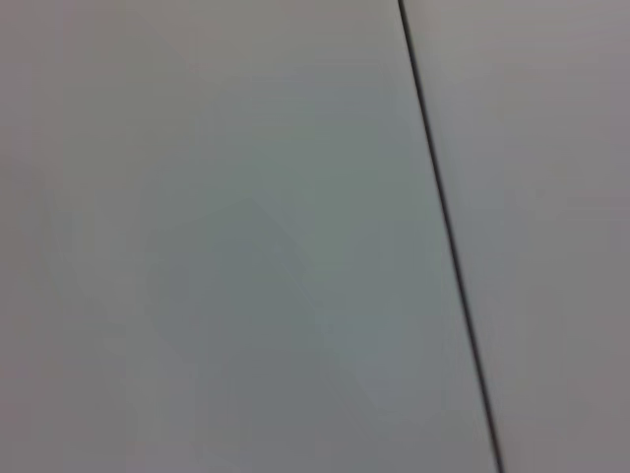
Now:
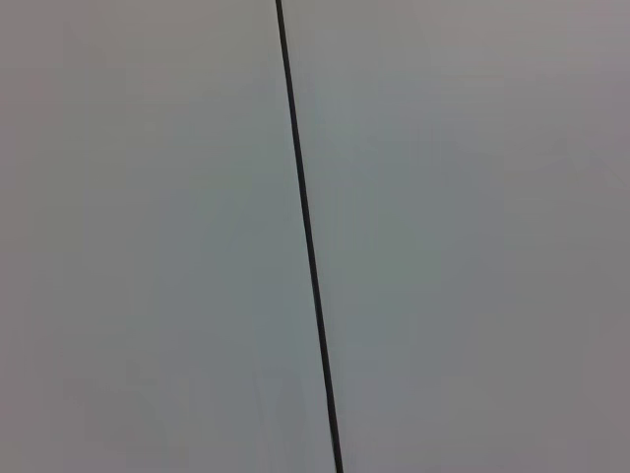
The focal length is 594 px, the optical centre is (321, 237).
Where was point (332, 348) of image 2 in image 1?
[453, 206]
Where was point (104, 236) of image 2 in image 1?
[248, 117]
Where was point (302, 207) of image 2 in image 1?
[416, 86]
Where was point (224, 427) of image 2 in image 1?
[367, 271]
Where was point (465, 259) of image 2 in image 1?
[570, 123]
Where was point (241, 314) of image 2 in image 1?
[371, 180]
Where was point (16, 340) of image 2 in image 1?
[185, 204]
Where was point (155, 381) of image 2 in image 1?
[304, 236]
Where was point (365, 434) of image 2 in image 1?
[489, 275]
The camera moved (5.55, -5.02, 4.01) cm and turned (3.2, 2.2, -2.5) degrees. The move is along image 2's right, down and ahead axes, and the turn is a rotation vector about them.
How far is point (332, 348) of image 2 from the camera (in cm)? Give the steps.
Same point in image 1: (453, 206)
Lens distortion: small
With the camera's turn undone = (453, 206) rotated by (-3.2, -2.2, 2.5) degrees = (430, 245)
Shift in y = 245 - 348 = -103 px
Pixels from centre = 245 - 237 = 8 px
Depth = (focal length · move down - pixels from centre · move ahead) / shift = (594 · (-5.02) - 8 · 4.01) / (-103) = (-2981.88 - 32.08) / (-103) = -3013.96 / (-103) = 29.3 cm
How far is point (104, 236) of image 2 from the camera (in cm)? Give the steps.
Same point in image 1: (248, 117)
Lens distortion: small
With the camera's turn undone = (248, 117) rotated by (-3.2, -2.2, 2.5) degrees = (230, 147)
Shift in x = 230 - 104 = 126 px
Pixels from centre = 230 - 321 = -91 px
Depth = (focal length · move right - pixels from centre · move ahead) / shift = (594 · 5.55 - (-91) · 4.01) / 126 = (3296.7 - (-364.91)) / 126 = 3661.61 / 126 = 29.1 cm
